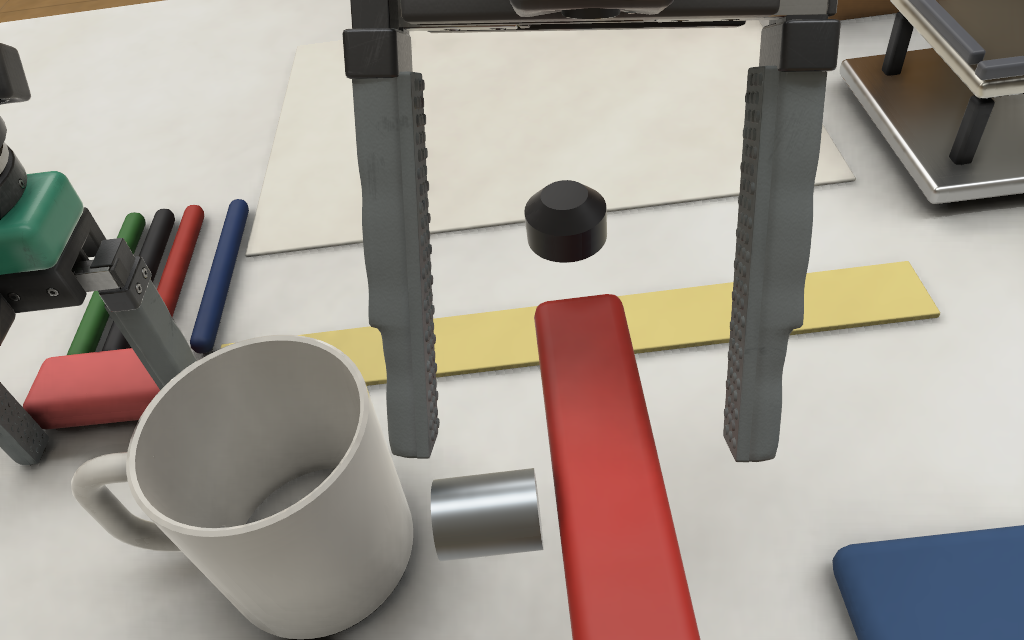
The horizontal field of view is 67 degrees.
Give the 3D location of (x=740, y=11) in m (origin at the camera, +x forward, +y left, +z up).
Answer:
(0.165, -0.048, 0.065)

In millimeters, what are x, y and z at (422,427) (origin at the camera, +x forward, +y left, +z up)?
(208, 24, -29)

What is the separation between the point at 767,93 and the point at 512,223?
12.17 inches

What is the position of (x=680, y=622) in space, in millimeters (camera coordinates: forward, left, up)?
(183, -39, -71)

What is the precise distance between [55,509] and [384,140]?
0.299m

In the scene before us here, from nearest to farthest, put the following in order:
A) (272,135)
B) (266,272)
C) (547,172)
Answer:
(266,272) → (547,172) → (272,135)

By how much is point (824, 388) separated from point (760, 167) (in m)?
0.224

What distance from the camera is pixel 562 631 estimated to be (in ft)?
1.019

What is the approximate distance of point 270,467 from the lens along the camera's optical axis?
35.3cm

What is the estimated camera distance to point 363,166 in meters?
0.189

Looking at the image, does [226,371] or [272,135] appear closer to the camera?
[226,371]

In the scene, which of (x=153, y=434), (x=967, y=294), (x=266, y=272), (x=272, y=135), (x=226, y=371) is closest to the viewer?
(x=153, y=434)

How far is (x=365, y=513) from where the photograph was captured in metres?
0.283

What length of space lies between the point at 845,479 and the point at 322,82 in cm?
48.4

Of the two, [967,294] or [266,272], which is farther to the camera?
[266,272]

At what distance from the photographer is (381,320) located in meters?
0.199

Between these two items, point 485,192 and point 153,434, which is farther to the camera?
point 485,192

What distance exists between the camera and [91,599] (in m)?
0.342

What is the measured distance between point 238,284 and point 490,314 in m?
0.161

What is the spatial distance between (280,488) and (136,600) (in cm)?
7.4

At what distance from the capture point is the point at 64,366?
410 mm

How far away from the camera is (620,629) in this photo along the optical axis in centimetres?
18.3

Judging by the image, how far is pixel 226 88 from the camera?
639 millimetres
